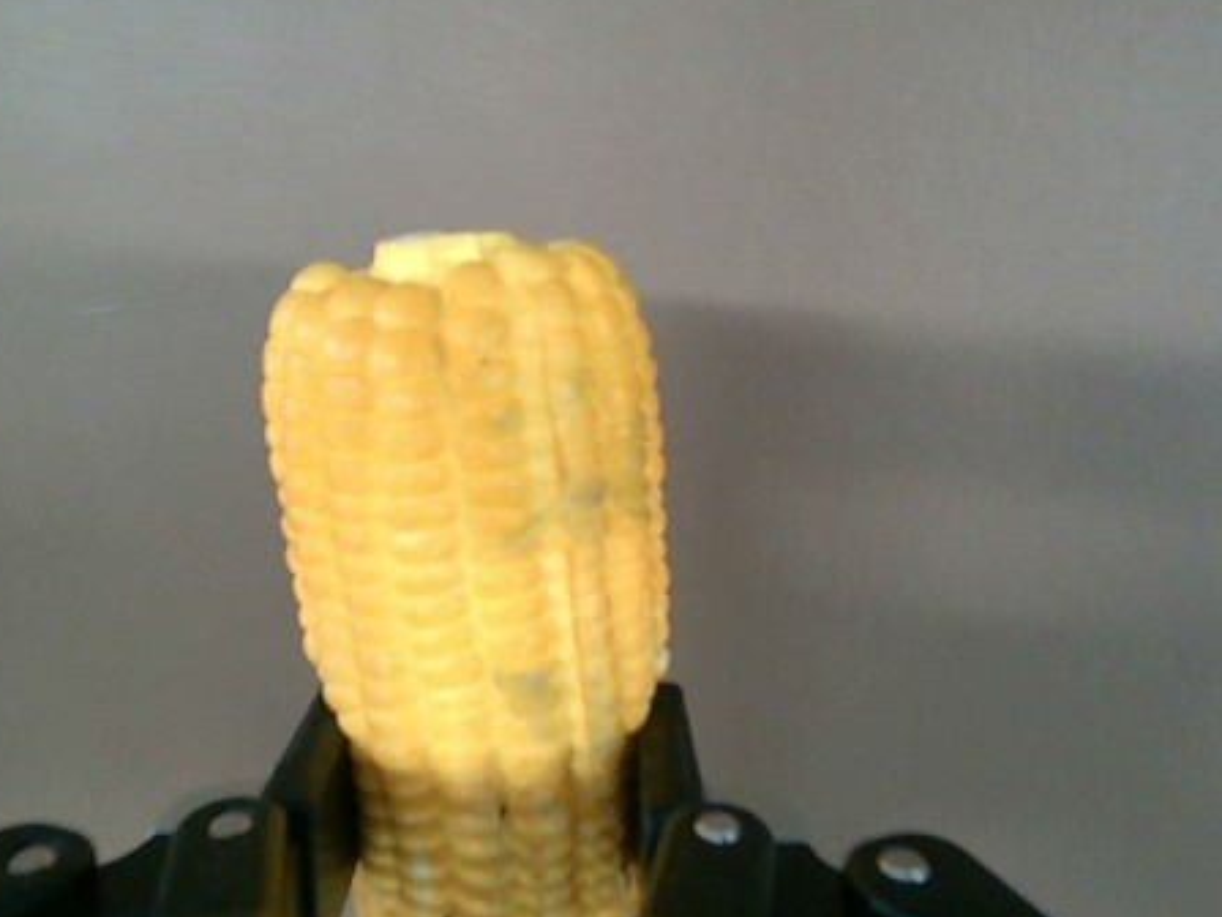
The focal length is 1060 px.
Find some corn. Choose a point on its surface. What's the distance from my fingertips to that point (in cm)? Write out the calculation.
Where the fingertips would meet: at (507, 743), depth ≈ 16.4 cm
Corn: at (456, 394), depth ≈ 11.8 cm
Ahead = object depth - fingertip depth = 11.8 - 16.4 = -4.6 cm
Right of the fingertips ≈ -0.3 cm
Down from the fingertips ≈ -5.6 cm
Total distance = √(ahead² + right² + down²) = √((-4.6)² + (-0.3)² + (-5.6)²) = 7.3 cm
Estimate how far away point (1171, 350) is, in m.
0.232
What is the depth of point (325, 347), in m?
0.120
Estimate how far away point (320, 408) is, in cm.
12.1
